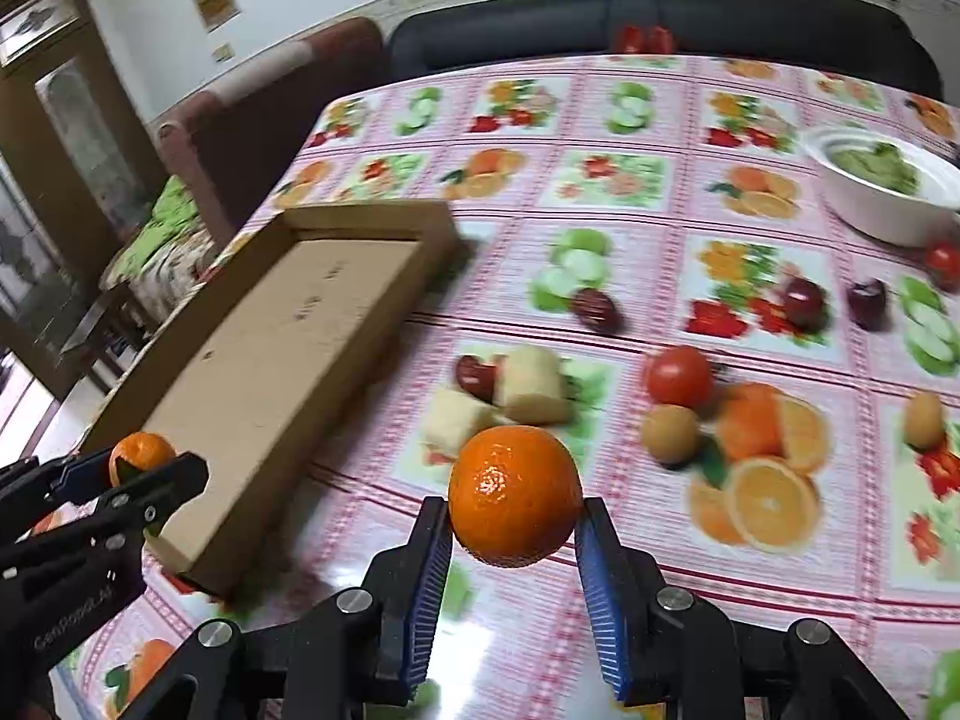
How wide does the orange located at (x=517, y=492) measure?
A gripper closing on the orange located at (x=517, y=492) needs an opening of about 1.2 inches.
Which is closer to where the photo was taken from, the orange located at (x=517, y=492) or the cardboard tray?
Out of the orange located at (x=517, y=492) and the cardboard tray, closest to the camera is the orange.
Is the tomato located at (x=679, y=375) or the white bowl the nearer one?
Comparing the tomato located at (x=679, y=375) with the white bowl, the nearer to the camera is the tomato.
